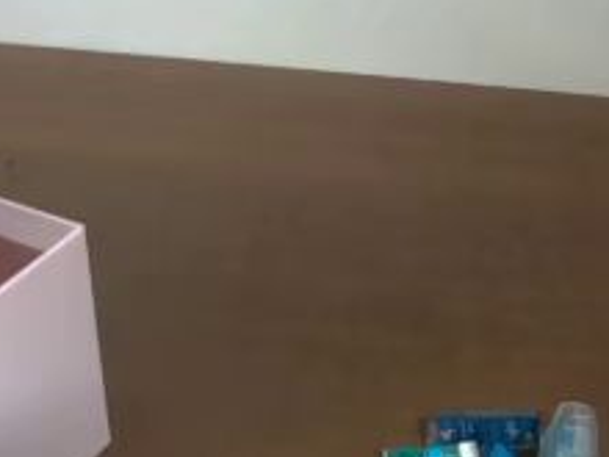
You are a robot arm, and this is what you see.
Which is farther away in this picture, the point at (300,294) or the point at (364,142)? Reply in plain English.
The point at (364,142) is deeper.
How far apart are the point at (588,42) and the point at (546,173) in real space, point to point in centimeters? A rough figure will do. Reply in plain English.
Close to 13 centimetres.
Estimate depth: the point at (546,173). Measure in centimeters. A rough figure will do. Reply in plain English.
About 52 centimetres from the camera.
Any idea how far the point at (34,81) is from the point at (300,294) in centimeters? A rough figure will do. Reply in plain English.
~29 centimetres
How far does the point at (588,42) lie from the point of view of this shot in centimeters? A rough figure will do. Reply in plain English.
The camera is 60 centimetres from the point at (588,42).
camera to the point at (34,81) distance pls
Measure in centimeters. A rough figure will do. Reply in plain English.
60 centimetres or so.
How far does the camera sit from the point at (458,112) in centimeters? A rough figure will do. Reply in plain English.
Somewhere near 59 centimetres.
